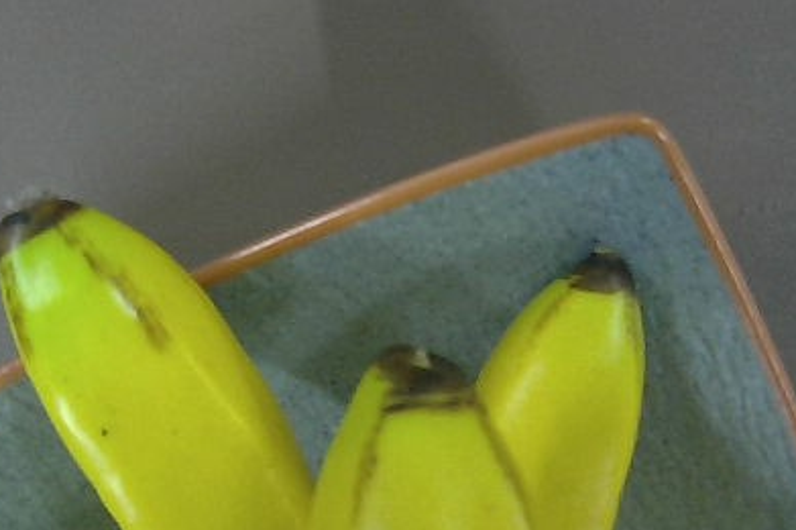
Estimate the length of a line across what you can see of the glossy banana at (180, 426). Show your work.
Real span ≈ 3.6 cm
Opposite edges: (90, 480), (261, 380)
Apparent span = √((261 − 90)² + (480 − 380)²) = 198 px
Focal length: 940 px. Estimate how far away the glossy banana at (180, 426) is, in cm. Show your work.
Distance from the camera = focal length × real span / apparent span = 940 × 3.6 / 198 = 17.1 cm
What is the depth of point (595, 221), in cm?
19.2
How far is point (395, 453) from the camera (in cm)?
13.6
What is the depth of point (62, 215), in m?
0.173
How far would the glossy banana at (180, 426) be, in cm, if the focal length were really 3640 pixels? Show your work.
Distance from the camera = focal length × real span / apparent span = 3640 × 3.6 / 198 = 66.2 cm
